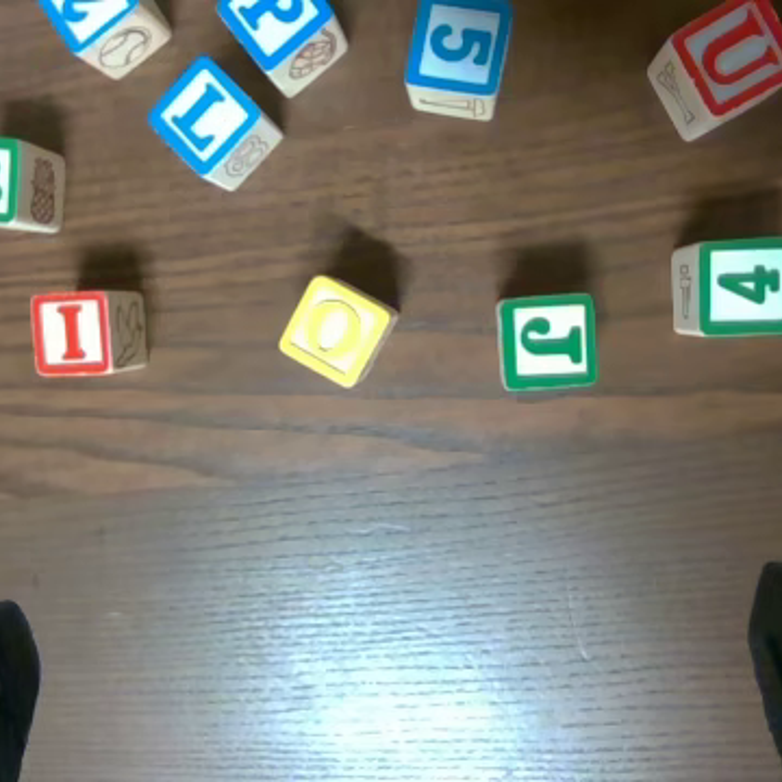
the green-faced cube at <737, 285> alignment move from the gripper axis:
right by 11 cm; up by 1 cm
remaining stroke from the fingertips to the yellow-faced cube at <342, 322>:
15 cm
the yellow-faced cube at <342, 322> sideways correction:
left by 1 cm
